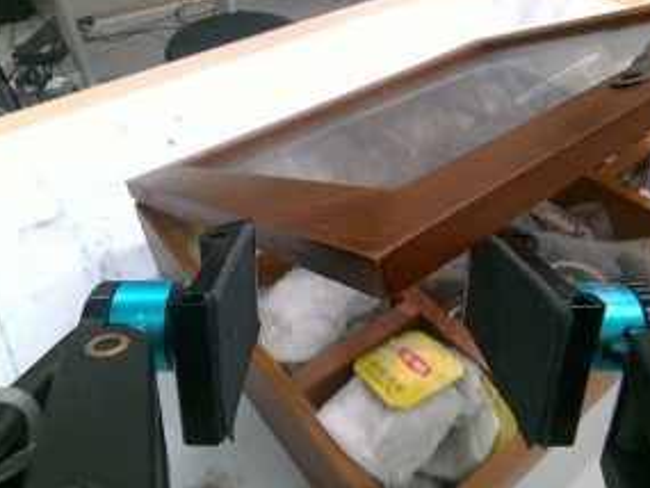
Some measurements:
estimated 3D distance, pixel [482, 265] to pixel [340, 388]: 94 mm.
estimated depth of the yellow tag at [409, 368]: 174 mm.
